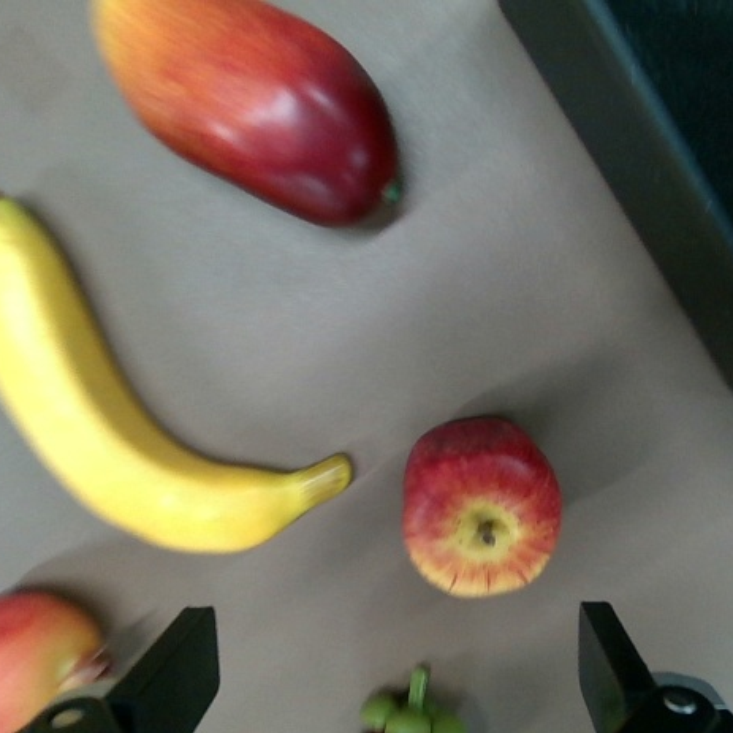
[INFO] the small dark fruit located at x=412, y=732 forward offset from the gripper tips along the tool axis (inches): 4.5
